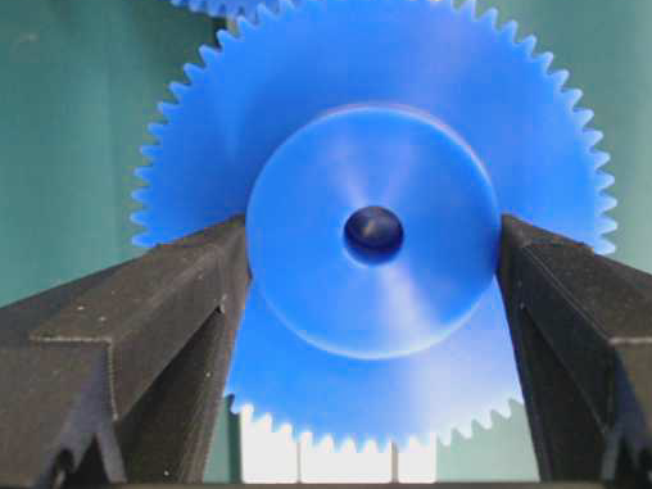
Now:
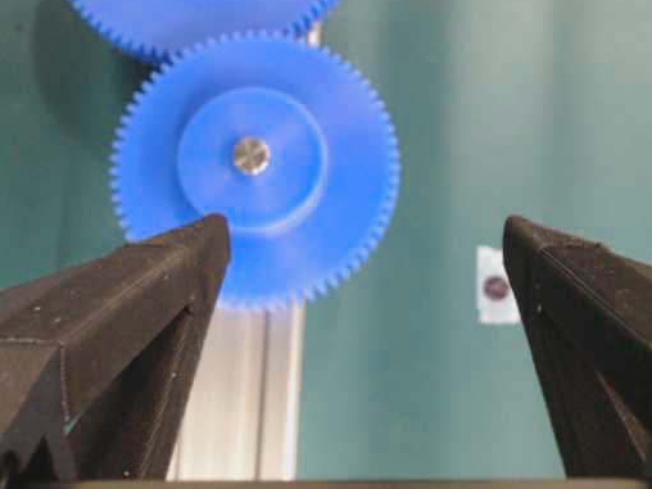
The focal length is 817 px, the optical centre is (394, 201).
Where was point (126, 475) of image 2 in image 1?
on the gripper
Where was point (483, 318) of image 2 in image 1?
out of view
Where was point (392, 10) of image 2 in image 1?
out of view
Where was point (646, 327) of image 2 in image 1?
on the gripper
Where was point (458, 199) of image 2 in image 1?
[645, 148]
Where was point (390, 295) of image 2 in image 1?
hidden
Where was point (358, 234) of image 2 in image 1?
hidden
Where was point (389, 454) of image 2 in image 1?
hidden
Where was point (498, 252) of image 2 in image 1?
out of view
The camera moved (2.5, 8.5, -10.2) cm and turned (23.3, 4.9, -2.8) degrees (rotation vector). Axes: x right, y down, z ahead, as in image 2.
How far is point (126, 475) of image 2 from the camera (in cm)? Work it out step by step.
In image 1: it moves with the camera, so can't triangulate
Estimated depth ≈ 12.2 cm
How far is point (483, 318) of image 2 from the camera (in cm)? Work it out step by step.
In image 1: out of view, so can't triangulate
Estimated depth ≈ 32.0 cm
